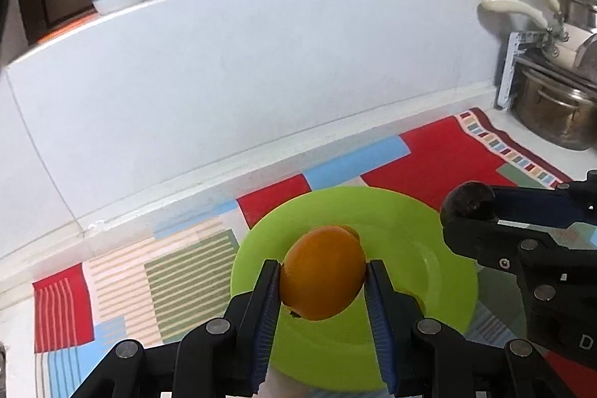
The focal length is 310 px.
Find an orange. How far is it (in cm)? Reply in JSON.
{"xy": [325, 264], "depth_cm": 10.5}
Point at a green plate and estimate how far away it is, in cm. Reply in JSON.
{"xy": [330, 354], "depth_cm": 21.1}
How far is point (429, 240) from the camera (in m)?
0.29
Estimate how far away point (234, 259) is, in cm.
27.2
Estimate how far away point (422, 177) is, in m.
0.38
